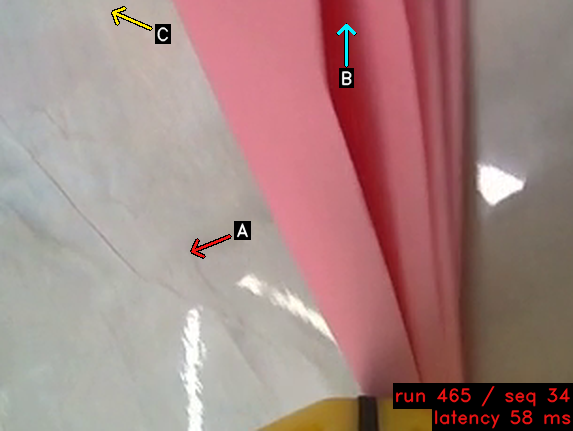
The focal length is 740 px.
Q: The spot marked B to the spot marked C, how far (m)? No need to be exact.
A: 0.04 meters.
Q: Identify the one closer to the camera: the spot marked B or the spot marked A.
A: The spot marked B.
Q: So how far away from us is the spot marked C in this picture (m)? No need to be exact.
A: 0.10 meters.
